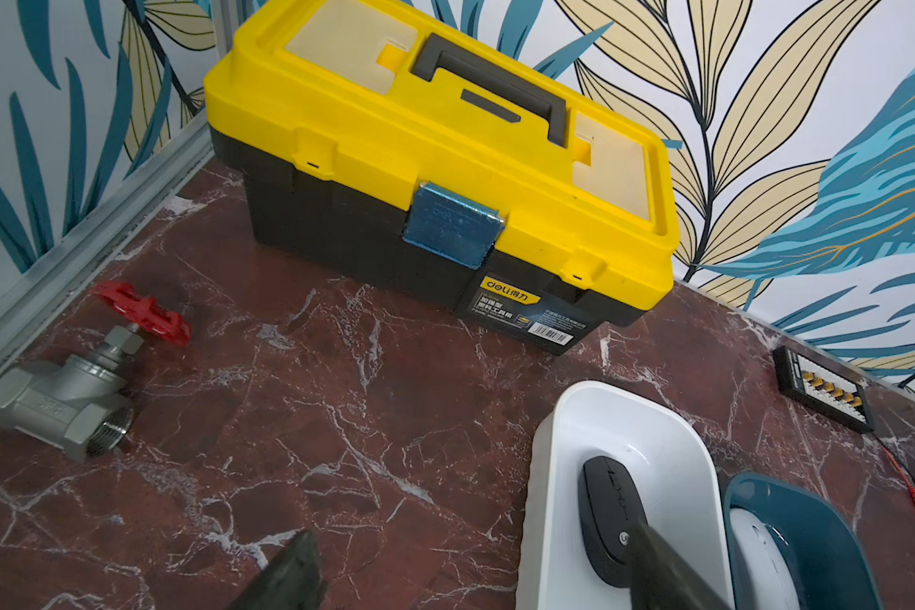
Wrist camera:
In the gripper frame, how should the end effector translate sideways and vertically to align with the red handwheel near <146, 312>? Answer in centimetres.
left 21.9; down 3.6
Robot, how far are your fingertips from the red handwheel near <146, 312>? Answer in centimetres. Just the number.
28.8
